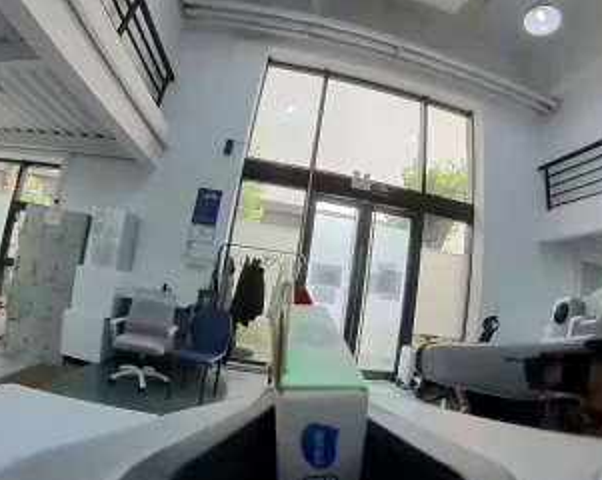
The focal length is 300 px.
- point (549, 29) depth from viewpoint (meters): 2.8
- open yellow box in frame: no
